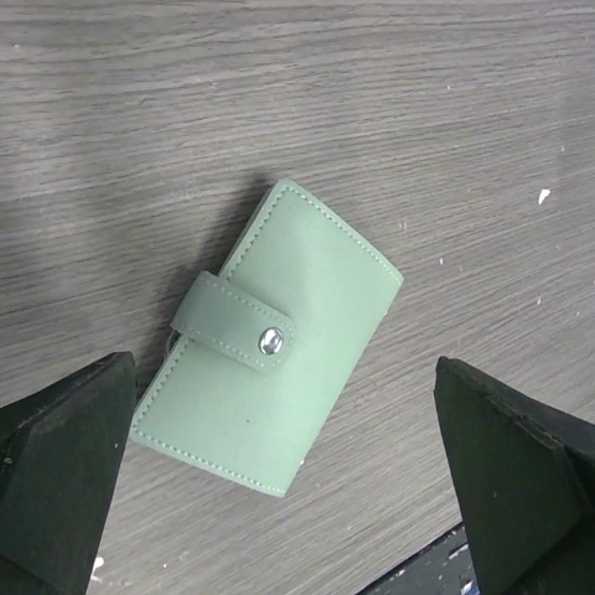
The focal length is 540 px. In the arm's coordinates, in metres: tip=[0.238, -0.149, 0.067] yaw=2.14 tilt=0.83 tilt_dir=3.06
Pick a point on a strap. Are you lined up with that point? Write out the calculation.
Strap: pixel (224, 319)
Going straight down, the gripper lands at: (220, 331)
Offset right in the picture ≈ 0.002 m
Offset up in the picture ≈ 0.005 m
Picture right, in the arm's axes = (cos(yaw), sin(yaw)) = (cos(2.14), sin(2.14)) = (-0.539, 0.842)
Picture up, in the arm's axes = (-sin(yaw), cos(yaw)) = (-0.842, -0.539)
Move = offset right * picture right + offset up * picture up = 0.002 * (-0.539, 0.842) + 0.005 * (-0.842, -0.539) = (-0.005, -0.001) m
Target = tip + move = (0.238, -0.149) + (-0.005, -0.001) = (0.233, -0.150) m
Length of the move = sqrt((-0.005)^2 + (-0.001)^2) = 0.005 m
Lined up (within 0.02 m)? 0.005 < 0.02, so yes
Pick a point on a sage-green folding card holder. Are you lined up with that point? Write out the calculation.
Sage-green folding card holder: pixel (275, 321)
Going straight down, the gripper lands at: (220, 331)
Offset right in the picture ≈ 0.021 m
Offset up in the picture ≈ 0.001 m
Picture right, in the arm's axes = (cos(yaw), sin(yaw)) = (cos(2.14), sin(2.14)) = (-0.539, 0.842)
Picture up, in the arm's axes = (-sin(yaw), cos(yaw)) = (-0.842, -0.539)
Move = offset right * picture right + offset up * picture up = 0.021 * (-0.539, 0.842) + 0.001 * (-0.842, -0.539) = (-0.012, 0.017) m
Target = tip + move = (0.238, -0.149) + (-0.012, 0.017) = (0.226, -0.132) m
Length of the move = sqrt((-0.012)^2 + 0.017^2) = 0.021 m
Lined up (within 0.02 m)? 0.021 >= 0.02, so no
